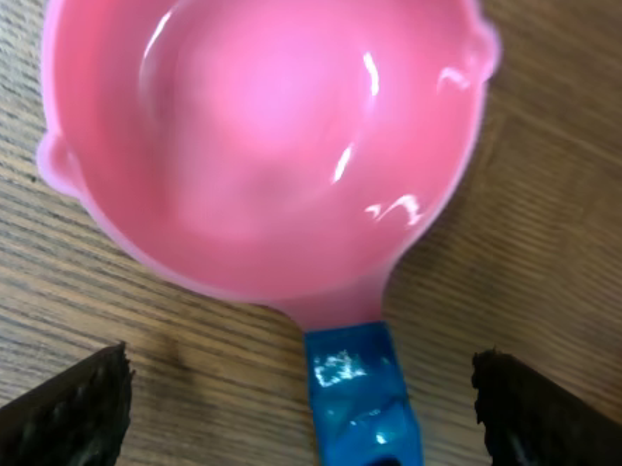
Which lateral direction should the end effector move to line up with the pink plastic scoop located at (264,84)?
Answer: left
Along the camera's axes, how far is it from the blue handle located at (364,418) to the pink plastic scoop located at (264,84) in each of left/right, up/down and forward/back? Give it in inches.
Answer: 0.9 to the left, 2.9 up and 0.1 forward
